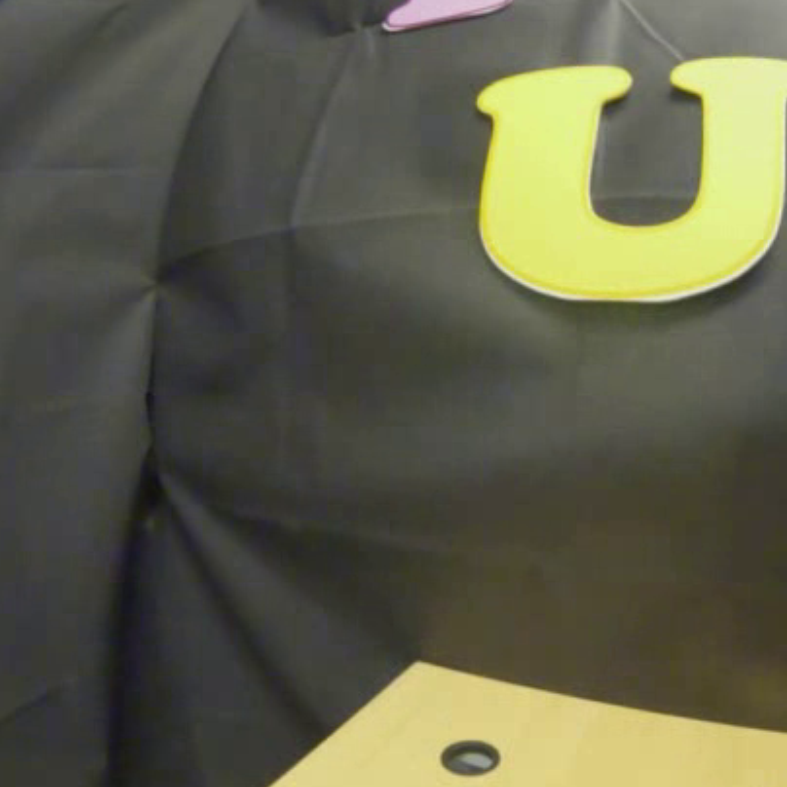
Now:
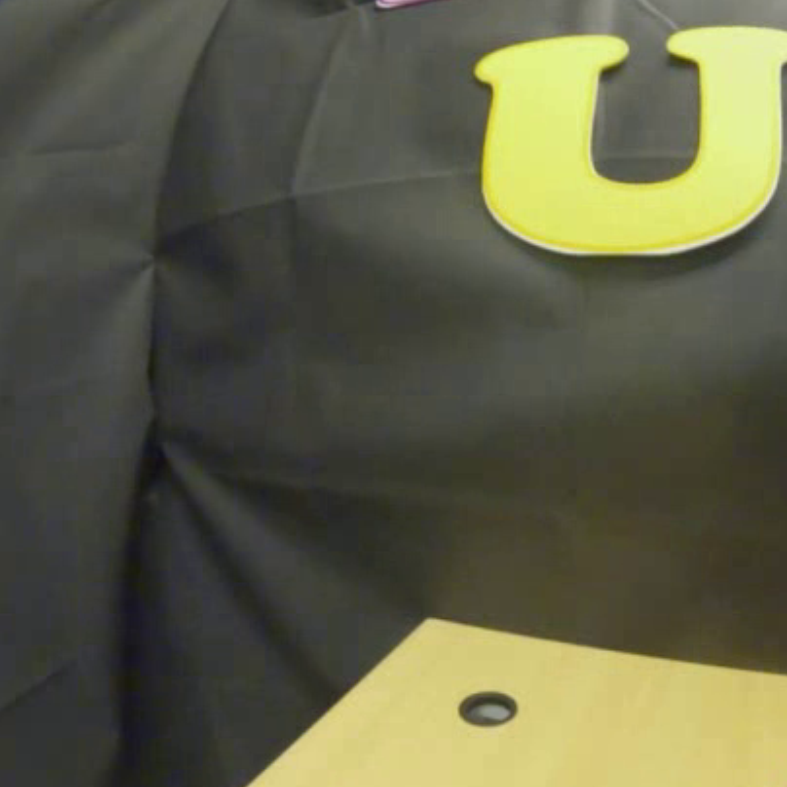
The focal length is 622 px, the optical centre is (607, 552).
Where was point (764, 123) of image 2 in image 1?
[768, 162]
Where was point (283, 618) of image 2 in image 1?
[274, 654]
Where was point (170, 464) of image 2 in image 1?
[166, 495]
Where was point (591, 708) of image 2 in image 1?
[576, 758]
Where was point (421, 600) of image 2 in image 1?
[411, 644]
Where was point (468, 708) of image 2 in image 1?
[451, 755]
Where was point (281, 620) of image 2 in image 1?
[272, 656]
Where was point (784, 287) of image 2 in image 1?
[784, 336]
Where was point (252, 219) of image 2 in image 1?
[253, 249]
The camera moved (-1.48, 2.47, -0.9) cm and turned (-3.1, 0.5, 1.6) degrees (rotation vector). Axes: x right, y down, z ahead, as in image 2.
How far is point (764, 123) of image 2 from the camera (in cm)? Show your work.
In image 1: (768, 162)
Lens distortion: too large to triangulate
Estimated depth ≈ 43.3 cm
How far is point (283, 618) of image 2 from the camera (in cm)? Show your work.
In image 1: (274, 654)
Lens distortion: too large to triangulate
Estimated depth ≈ 77.6 cm
